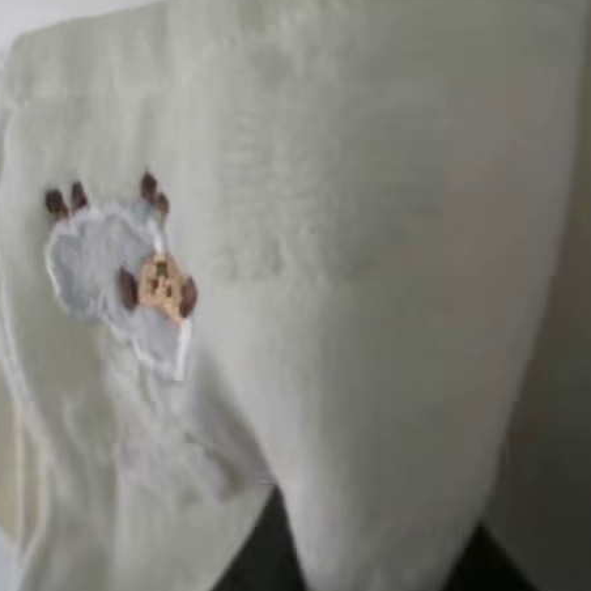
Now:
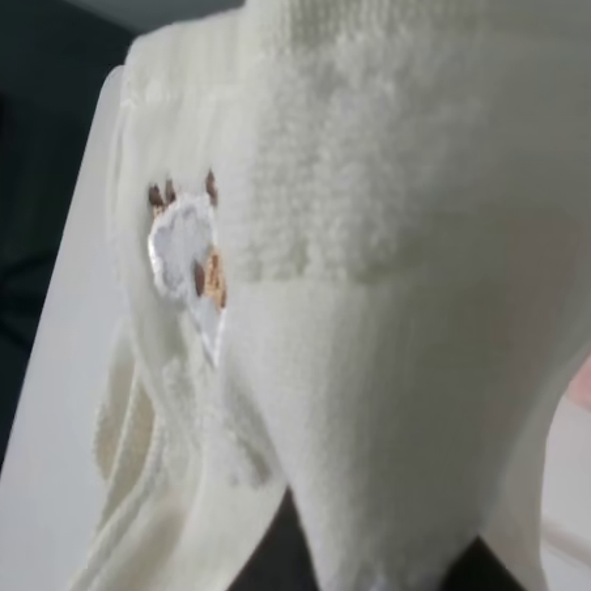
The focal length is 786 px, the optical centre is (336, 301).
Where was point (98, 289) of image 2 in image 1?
out of view
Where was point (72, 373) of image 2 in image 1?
out of view
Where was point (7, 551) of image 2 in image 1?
out of view
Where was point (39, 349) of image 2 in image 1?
out of view
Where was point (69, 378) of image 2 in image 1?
out of view
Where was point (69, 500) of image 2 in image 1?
out of view
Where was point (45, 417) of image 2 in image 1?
out of view
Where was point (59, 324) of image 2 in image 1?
out of view
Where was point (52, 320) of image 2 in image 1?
out of view
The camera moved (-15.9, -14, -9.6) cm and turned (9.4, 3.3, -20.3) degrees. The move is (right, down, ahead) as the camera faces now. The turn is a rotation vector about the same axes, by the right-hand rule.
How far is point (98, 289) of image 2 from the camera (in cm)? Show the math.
Same point in image 1: out of view, so can't triangulate
Depth ≈ 63.9 cm
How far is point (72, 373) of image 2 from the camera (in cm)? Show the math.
Same point in image 1: out of view, so can't triangulate
Depth ≈ 65.2 cm
